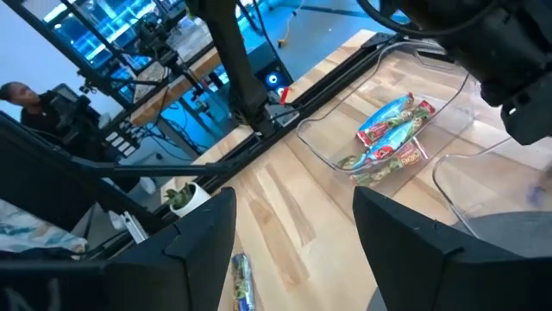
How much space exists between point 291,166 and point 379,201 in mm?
511

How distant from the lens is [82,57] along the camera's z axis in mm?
1796

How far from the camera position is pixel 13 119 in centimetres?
49.1

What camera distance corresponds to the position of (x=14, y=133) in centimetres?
48.6

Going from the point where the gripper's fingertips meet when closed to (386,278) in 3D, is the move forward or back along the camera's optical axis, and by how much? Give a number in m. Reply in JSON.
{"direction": "back", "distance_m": 0.027}

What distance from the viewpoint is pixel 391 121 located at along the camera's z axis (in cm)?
48.3

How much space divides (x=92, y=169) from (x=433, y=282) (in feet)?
2.109

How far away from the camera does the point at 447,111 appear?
0.479 metres

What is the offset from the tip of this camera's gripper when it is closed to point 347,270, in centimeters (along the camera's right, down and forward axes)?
(9.1, 14.4, 28.5)

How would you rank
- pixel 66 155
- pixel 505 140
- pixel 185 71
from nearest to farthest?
pixel 505 140
pixel 66 155
pixel 185 71

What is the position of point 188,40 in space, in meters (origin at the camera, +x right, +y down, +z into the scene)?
(-0.562, -0.742, 1.811)

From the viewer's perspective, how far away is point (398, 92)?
0.574m

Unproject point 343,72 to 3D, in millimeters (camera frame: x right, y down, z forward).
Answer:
(174, -210, 713)

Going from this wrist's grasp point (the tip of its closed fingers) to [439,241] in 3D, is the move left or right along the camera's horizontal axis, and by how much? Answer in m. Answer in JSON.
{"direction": "right", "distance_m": 0.027}

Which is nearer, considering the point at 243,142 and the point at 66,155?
the point at 66,155

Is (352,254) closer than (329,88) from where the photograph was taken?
Yes

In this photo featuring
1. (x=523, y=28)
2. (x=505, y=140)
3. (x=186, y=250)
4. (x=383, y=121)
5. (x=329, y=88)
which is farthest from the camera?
(x=329, y=88)

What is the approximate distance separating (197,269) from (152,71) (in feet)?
7.160

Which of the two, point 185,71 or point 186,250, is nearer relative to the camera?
point 186,250

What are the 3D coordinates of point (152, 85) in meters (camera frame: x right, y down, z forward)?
(-0.755, -0.428, 1.716)

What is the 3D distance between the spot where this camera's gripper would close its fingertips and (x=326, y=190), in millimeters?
410

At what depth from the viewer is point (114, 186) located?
2.009ft

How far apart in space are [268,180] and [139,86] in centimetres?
159.4

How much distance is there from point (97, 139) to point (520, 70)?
1895 millimetres

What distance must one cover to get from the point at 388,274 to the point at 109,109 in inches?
80.48

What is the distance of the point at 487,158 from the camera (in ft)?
1.286

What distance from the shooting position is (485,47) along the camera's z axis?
8.48 inches
